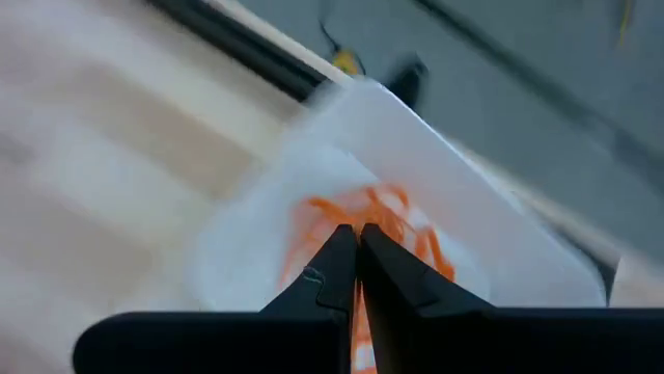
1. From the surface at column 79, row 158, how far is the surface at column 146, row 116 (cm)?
4.7 centimeters.
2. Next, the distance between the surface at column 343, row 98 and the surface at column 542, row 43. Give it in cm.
173.8 centimeters.
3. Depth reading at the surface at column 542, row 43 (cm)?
150.4 centimeters.
